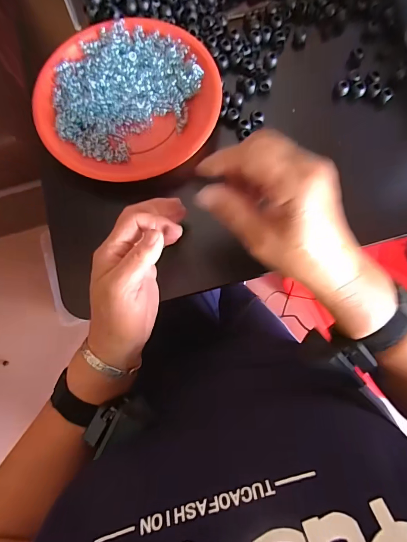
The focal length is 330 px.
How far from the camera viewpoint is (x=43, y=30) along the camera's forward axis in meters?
0.497

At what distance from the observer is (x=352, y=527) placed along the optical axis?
161 mm

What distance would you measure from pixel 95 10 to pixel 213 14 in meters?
0.134

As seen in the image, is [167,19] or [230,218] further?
[167,19]

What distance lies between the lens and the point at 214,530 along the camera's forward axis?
17.4 centimetres

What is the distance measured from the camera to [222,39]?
0.381 meters

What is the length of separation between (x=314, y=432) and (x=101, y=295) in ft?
0.658

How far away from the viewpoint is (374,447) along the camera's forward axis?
24.0cm

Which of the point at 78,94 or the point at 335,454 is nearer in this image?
the point at 335,454

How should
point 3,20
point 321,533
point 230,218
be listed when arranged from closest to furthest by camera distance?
point 321,533
point 230,218
point 3,20

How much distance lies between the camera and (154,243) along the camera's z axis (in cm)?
26.4

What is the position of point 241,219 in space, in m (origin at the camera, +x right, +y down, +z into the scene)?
(0.027, -0.037, 0.235)

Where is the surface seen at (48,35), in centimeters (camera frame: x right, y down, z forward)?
(-23.8, -36.1, 50.5)

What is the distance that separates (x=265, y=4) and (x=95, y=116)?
9.78 inches

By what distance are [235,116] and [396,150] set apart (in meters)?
0.249

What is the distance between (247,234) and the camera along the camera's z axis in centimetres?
23.6

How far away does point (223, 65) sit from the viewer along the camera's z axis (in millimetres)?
377

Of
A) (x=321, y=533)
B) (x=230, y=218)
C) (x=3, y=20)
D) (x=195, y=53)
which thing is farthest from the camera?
(x=3, y=20)

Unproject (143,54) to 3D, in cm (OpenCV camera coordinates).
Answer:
(-6.6, -24.1, 36.6)

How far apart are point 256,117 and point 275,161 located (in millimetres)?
180

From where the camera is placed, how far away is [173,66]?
1.194 feet

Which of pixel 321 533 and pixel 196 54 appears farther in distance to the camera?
pixel 196 54

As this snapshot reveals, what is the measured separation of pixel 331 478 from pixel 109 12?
0.503 meters
